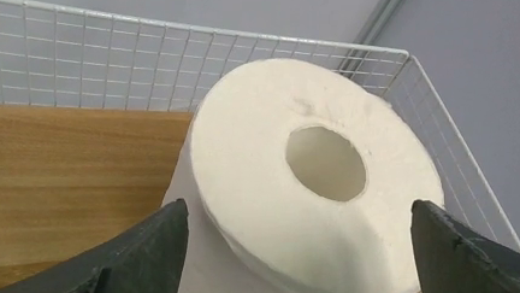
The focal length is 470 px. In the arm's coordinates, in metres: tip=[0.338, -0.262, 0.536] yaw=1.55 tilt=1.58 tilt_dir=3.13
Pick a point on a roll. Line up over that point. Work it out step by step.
Roll: at (290, 287)
Spot straight below the gripper: (278, 232)
Gap right in the image ≈ 0.007 m
Gap up in the image ≈ -0.017 m
Image right, in the arm's axes = (cos(yaw), sin(yaw)) = (cos(1.55), sin(1.55)) = (0.021, 1.000)
Image up, in the arm's axes = (-sin(yaw), cos(yaw)) = (-1.000, 0.021)
Move = gap right * image right + gap up * image up = 0.007 * (0.021, 1.000) + (-0.017) * (-1.000, 0.021) = (0.017, 0.007) m
Target = tip + move = (0.338, -0.262) + (0.017, 0.007) = (0.355, -0.255) m
Length of the move = sqrt(0.017^2 + 0.007^2) = 0.018 m
Lined up to begin with (within 0.02 m)? 0.018 < 0.02, so yes
